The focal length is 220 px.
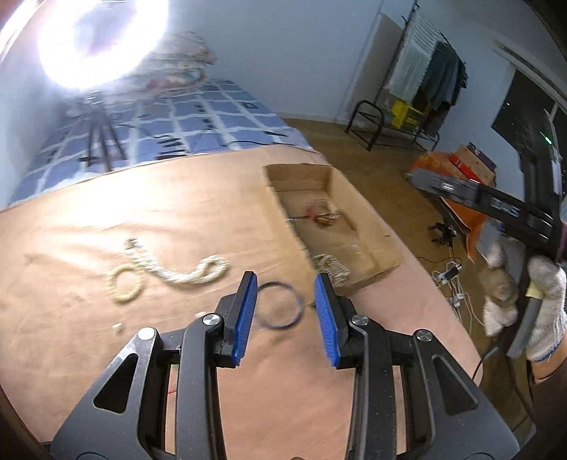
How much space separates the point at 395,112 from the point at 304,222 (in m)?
2.029

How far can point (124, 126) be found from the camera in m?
0.532

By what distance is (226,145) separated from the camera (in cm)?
55.6

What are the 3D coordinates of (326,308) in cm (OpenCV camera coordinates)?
(1.8, 3.7, 8.9)

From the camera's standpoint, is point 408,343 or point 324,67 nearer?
point 408,343

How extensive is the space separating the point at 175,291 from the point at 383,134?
2588 millimetres

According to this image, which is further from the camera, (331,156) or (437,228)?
(331,156)

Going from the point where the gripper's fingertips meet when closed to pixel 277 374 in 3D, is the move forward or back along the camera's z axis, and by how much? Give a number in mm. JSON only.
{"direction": "forward", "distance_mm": 86}

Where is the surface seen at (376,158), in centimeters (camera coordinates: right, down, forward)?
(76.3, -53.8, 163.4)

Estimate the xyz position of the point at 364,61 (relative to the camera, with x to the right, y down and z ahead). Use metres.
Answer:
(0.764, -1.547, 1.553)

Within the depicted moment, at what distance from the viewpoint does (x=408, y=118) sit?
68.01 inches

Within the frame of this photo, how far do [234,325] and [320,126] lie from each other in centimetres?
199.4

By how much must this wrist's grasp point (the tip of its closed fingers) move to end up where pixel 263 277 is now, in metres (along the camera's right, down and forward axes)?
(-0.029, 0.042, 0.177)

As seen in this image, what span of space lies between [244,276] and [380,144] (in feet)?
7.267

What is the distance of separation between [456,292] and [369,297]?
87.2cm

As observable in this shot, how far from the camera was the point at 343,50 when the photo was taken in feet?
4.610

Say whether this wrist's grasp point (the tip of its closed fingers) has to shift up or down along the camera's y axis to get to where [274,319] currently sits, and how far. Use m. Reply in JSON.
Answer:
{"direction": "down", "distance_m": 0.090}

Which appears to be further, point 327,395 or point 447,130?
point 447,130

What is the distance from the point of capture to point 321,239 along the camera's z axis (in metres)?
0.379

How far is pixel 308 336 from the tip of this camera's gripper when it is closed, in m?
0.175

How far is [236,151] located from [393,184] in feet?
4.088

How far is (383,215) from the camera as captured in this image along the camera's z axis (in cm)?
109.3

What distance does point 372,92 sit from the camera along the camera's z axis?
1.878m

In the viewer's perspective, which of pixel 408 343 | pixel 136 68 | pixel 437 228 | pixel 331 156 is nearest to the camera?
pixel 408 343

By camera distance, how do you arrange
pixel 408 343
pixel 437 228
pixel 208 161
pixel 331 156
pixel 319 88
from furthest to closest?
pixel 319 88
pixel 331 156
pixel 437 228
pixel 208 161
pixel 408 343

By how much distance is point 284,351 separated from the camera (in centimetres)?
23.9

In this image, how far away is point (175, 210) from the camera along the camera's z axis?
345 mm
